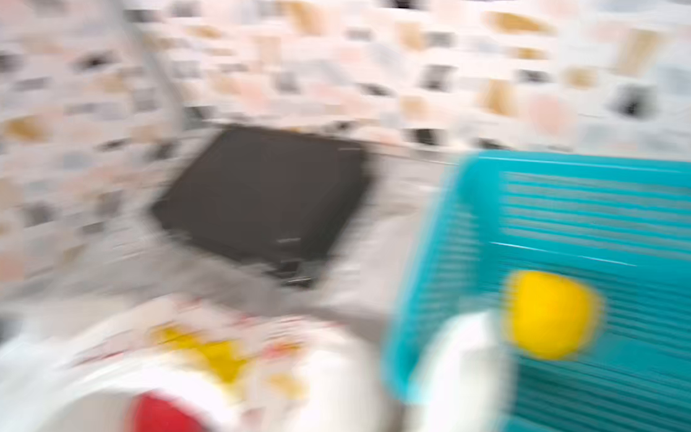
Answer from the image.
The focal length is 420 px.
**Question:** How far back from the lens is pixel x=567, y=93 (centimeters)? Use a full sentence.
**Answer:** Looking through the camera, pixel x=567, y=93 is about 48.3 centimeters away.

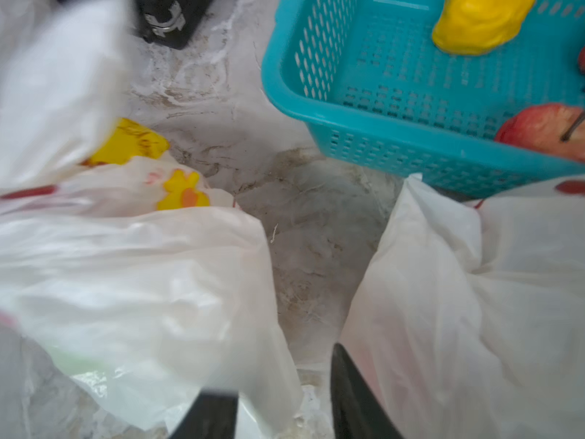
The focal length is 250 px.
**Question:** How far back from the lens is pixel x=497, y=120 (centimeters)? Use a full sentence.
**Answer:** Looking through the camera, pixel x=497, y=120 is about 23.8 centimeters away.

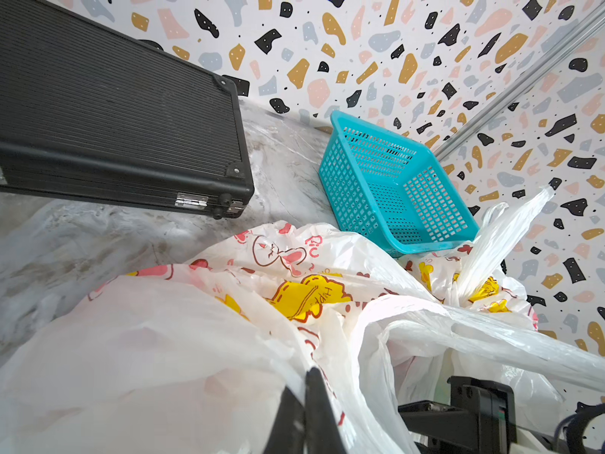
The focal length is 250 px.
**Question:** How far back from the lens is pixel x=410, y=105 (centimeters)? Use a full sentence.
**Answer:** Looking through the camera, pixel x=410, y=105 is about 64.0 centimeters away.

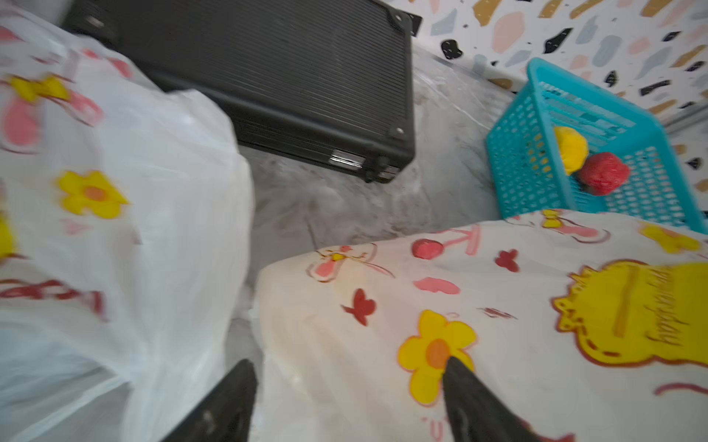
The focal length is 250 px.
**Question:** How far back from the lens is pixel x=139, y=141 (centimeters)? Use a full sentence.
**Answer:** Looking through the camera, pixel x=139, y=141 is about 13.5 centimeters away.

